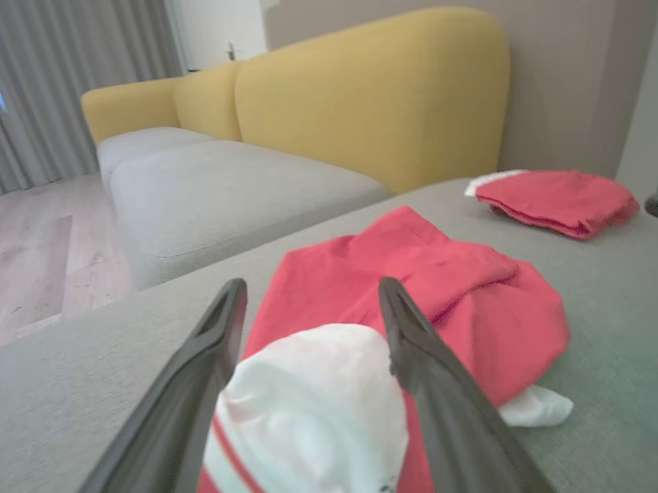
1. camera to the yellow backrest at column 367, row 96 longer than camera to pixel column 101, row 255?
No
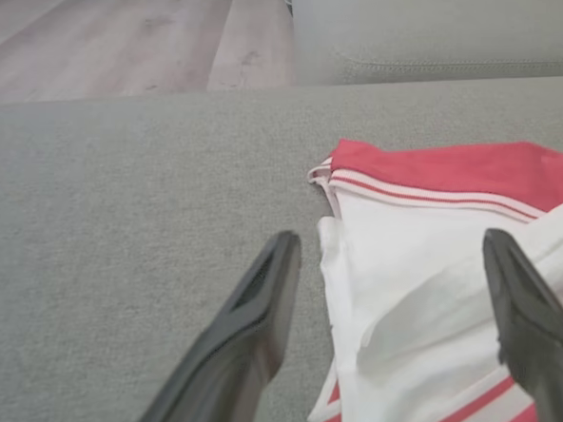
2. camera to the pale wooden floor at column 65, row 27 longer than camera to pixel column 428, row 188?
Yes
